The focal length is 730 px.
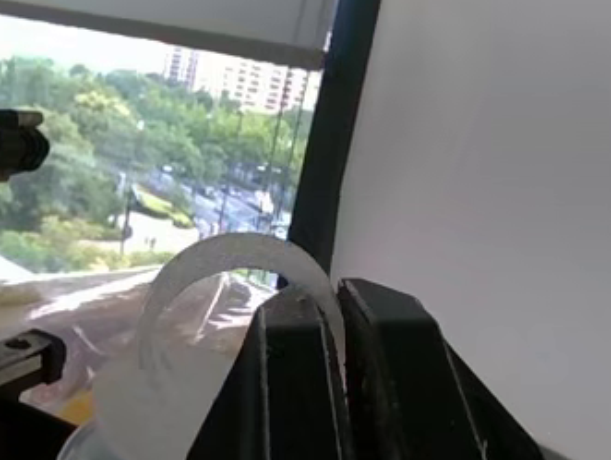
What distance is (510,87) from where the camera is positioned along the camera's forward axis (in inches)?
27.49

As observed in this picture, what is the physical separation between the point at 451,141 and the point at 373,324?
2.243 ft

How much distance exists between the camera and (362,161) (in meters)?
0.80

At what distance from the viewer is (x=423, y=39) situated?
29.50 inches

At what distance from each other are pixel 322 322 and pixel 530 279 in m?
0.65

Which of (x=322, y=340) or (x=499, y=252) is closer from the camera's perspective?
(x=322, y=340)

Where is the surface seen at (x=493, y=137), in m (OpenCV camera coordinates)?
(0.176, -0.086, 0.711)

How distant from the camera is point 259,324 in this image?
3.20 inches

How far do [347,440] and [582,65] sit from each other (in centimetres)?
65.5

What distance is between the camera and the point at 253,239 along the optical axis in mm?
98

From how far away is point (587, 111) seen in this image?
2.148ft

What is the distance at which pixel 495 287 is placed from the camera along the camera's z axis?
2.357 feet

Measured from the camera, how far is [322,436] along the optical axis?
65 millimetres

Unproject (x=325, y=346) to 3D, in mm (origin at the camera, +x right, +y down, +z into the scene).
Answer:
(2, 12, 77)

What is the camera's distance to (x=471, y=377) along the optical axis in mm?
74

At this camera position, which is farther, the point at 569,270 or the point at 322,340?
the point at 569,270

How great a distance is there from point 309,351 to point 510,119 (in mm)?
661

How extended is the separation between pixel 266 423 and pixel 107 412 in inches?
2.11

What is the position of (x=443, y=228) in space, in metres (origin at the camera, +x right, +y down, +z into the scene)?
(0.139, 0.000, 0.751)

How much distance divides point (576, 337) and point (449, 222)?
163 mm

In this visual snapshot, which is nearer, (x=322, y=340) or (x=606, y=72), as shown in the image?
(x=322, y=340)
